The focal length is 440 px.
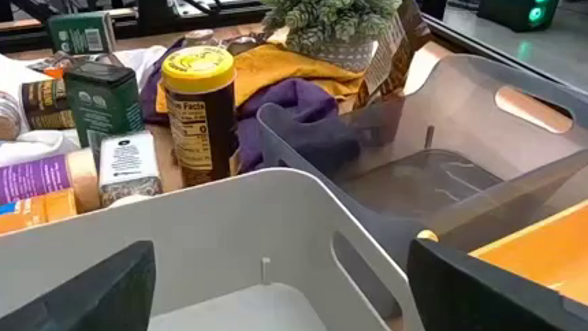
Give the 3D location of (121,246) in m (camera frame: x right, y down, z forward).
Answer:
(-0.088, 0.041, 0.213)

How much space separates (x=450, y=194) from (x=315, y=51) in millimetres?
200

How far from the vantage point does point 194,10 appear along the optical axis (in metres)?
0.733

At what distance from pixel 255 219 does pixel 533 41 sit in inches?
158.90

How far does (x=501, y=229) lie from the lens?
264 millimetres

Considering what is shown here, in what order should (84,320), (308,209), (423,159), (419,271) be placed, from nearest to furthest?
(84,320), (419,271), (308,209), (423,159)

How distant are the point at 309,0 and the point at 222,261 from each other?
0.944ft

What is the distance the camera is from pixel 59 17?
0.498 m

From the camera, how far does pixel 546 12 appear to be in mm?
3971

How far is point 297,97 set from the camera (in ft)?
1.292

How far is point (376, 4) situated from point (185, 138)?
246 mm

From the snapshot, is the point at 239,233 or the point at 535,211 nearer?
the point at 239,233

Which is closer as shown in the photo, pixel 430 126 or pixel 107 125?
pixel 107 125

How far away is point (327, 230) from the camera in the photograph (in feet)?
0.736

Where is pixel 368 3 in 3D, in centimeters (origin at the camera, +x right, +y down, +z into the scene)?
(7.0, -15.6, 44.8)

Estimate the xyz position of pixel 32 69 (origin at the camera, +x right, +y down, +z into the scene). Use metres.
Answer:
(-0.296, -0.110, 0.470)

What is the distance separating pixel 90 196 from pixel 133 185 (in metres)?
0.034

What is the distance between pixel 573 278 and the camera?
29.2cm

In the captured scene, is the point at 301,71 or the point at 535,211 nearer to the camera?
the point at 535,211

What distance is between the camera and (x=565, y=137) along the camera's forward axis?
32.7cm

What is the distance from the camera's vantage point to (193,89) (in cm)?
29.3

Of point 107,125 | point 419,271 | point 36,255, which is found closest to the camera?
point 419,271

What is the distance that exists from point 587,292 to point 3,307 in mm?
326
